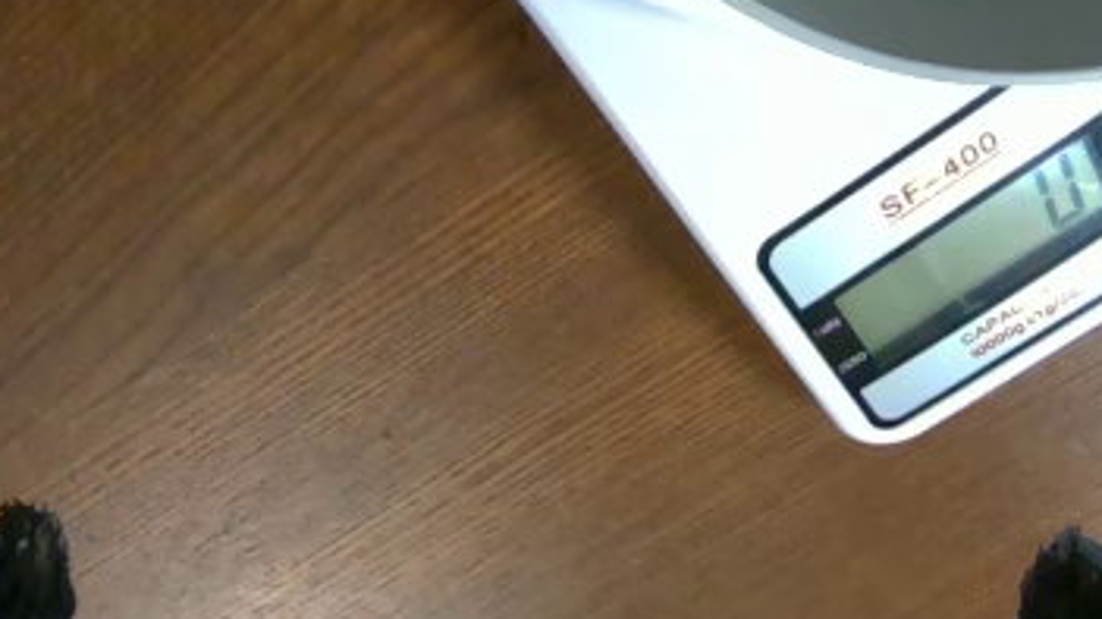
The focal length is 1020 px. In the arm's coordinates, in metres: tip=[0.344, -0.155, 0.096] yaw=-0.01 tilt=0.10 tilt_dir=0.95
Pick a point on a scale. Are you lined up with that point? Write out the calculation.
Scale: at (934, 221)
Going straight down, the gripper lands at: (527, 197)
Gap right in the picture ≈ 0.071 m
Gap up in the picture ≈ 0.001 m
Picture right, in the arm's axes = (cos(yaw), sin(yaw)) = (cos(-0.01), sin(-0.01)) = (1.000, -0.010)
Picture up, in the arm's axes = (-sin(yaw), cos(yaw)) = (0.010, 1.000)
Move = gap right * picture right + gap up * picture up = 0.071 * (1.000, -0.010) + 0.001 * (0.010, 1.000) = (0.071, 0.000) m
Target = tip + move = (0.344, -0.155) + (0.071, 0.000) = (0.415, -0.155) m
Length of the move = sqrt(0.071^2 + 0.000^2) = 0.071 m
Lined up (within 0.02 m)? 0.071 >= 0.02, so no
